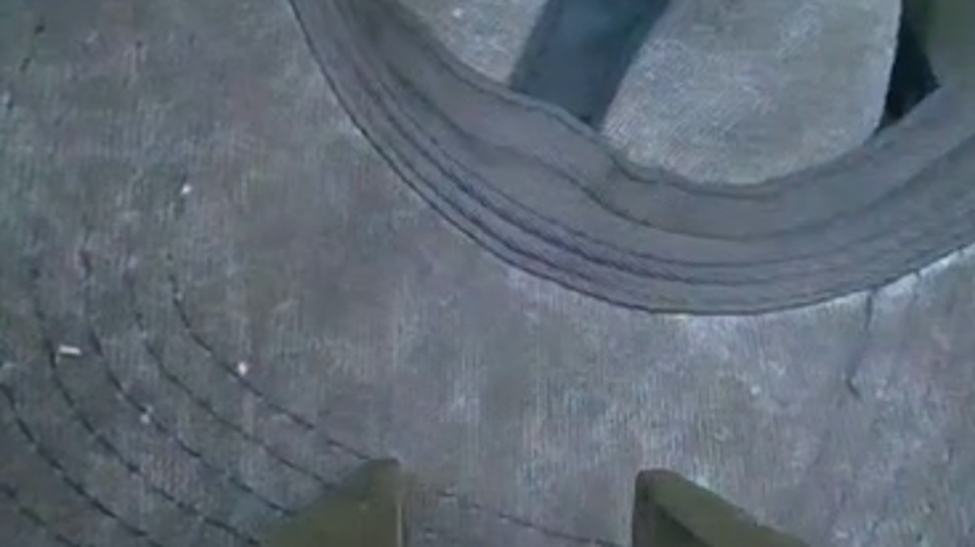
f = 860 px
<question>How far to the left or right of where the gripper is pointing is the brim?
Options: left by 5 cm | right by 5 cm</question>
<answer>left by 5 cm</answer>
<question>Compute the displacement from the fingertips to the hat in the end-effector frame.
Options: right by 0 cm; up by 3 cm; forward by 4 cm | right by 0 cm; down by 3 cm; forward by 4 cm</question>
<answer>right by 0 cm; up by 3 cm; forward by 4 cm</answer>
